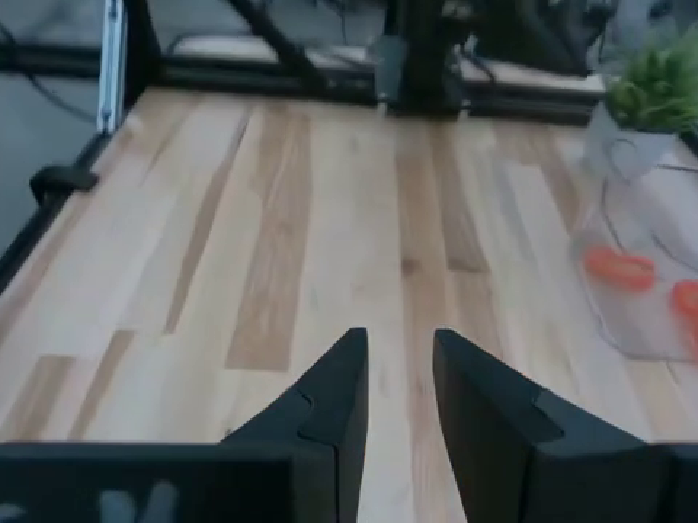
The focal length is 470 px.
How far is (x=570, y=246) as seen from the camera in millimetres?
463

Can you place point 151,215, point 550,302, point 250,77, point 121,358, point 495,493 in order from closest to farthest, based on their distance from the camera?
point 495,493 < point 121,358 < point 550,302 < point 151,215 < point 250,77

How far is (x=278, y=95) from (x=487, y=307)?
1.319ft

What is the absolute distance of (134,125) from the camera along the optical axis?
551 millimetres

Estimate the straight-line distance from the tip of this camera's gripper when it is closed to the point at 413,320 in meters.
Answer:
0.28

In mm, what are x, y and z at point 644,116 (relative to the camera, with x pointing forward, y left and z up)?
(470, -300, 146)

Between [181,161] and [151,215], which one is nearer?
[151,215]

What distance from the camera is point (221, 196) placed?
47.3 cm

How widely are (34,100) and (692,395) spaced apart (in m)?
0.75

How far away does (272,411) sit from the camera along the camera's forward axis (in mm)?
66

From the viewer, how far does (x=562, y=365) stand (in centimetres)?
36.4

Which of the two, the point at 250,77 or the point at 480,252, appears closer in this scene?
the point at 480,252

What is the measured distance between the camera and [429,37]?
561mm

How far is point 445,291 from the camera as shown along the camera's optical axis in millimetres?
409

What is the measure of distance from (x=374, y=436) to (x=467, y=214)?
0.26 meters

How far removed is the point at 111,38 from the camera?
53.7cm

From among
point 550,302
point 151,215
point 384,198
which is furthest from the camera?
point 384,198

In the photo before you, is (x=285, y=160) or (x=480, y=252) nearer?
(x=480, y=252)

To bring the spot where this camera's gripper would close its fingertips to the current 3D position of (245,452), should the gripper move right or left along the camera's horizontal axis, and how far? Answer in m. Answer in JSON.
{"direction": "left", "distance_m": 0.020}

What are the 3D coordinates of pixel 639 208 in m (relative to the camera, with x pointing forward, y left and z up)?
(0.517, -0.323, 0.059)

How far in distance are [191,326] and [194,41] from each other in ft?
1.67

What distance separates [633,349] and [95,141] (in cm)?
57.0

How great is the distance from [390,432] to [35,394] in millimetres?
239

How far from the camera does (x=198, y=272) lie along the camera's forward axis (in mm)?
402

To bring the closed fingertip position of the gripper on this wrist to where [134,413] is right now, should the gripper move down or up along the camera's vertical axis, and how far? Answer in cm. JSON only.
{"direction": "down", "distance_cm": 8.1}

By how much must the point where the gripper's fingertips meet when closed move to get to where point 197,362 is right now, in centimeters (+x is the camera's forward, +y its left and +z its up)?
(23.4, 12.2, -5.4)

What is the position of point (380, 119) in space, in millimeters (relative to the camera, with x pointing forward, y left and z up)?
(605, -40, 181)
